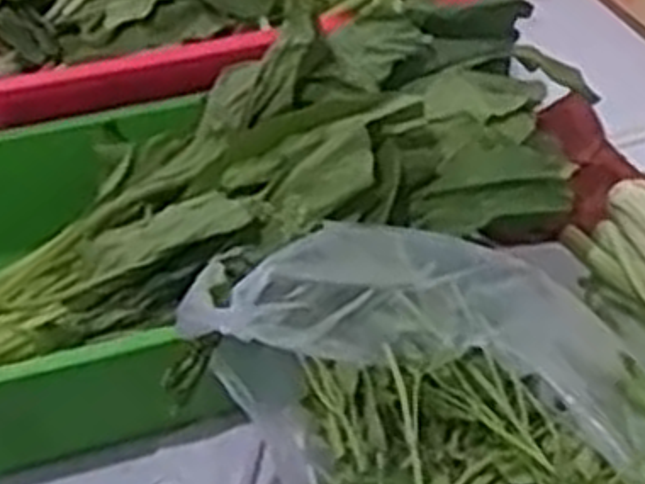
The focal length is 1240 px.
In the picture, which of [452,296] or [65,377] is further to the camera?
[65,377]

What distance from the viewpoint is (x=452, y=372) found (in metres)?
0.536

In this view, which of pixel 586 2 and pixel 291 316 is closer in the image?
pixel 291 316

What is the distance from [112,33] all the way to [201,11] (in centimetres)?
6.5

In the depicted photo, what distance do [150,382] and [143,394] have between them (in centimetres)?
1.3

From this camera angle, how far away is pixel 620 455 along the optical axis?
18.88 inches

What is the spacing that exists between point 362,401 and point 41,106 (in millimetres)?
389

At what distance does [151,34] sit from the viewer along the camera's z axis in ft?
2.994

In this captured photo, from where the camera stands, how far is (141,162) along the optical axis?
2.617 feet

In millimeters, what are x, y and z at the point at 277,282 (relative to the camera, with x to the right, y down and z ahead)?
(-20, 18, 553)

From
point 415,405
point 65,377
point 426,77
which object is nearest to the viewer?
point 415,405

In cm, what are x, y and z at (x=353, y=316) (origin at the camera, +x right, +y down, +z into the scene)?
(1.4, 3.3, 54.7)

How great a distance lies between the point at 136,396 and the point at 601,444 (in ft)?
1.028

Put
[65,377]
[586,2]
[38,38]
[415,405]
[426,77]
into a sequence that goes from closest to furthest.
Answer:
[415,405], [65,377], [426,77], [38,38], [586,2]

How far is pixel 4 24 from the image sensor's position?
0.910 metres

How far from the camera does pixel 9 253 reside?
2.810 ft

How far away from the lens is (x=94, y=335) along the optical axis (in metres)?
0.703

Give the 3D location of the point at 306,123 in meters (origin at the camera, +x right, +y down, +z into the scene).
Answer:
(-0.009, -0.069, 0.725)

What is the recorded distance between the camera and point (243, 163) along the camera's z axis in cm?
73.0

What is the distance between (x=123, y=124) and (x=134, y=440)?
22.3cm

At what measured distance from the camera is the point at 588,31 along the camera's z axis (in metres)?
1.265

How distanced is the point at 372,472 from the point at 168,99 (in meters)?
0.422

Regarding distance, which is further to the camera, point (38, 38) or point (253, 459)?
point (38, 38)
